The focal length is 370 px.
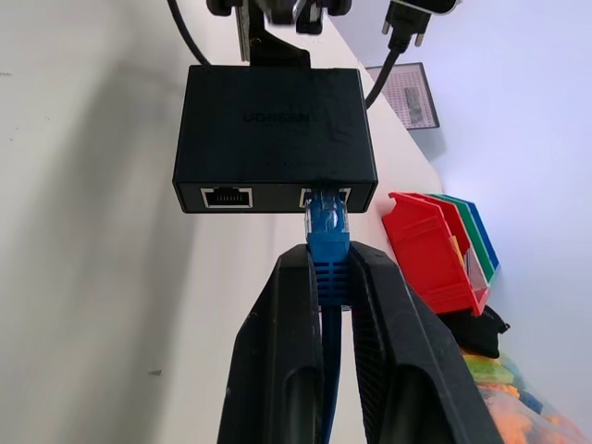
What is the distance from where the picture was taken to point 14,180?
0.16 metres

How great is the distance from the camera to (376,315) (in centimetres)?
6.7

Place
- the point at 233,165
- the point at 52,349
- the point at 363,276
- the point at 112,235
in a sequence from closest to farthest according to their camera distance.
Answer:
the point at 363,276 < the point at 233,165 < the point at 52,349 < the point at 112,235

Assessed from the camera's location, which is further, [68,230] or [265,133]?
[68,230]

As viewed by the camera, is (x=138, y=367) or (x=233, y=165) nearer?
(x=233, y=165)

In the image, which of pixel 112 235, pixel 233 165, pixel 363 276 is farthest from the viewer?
pixel 112 235

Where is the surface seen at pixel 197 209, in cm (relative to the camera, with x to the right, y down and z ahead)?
(-3.2, -0.4, 12.5)

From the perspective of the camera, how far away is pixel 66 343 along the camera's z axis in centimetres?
15.2

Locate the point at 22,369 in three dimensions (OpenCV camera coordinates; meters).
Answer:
(-0.102, 0.056, 0.137)

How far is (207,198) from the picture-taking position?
0.12m

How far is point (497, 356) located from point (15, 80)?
582 mm

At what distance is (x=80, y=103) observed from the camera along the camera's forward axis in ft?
0.65

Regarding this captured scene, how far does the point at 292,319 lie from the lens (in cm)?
6.5

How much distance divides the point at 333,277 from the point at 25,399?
129 mm

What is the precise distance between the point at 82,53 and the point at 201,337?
18.0cm

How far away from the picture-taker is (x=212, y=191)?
11.4 cm

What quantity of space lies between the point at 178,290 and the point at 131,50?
0.17m

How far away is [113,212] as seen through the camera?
19.1 cm

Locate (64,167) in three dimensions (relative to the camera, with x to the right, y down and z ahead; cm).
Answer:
(-11.2, -2.7, 17.8)

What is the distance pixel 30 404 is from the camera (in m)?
0.14

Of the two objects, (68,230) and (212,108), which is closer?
(212,108)

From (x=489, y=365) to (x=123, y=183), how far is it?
1.645ft

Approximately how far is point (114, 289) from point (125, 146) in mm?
86
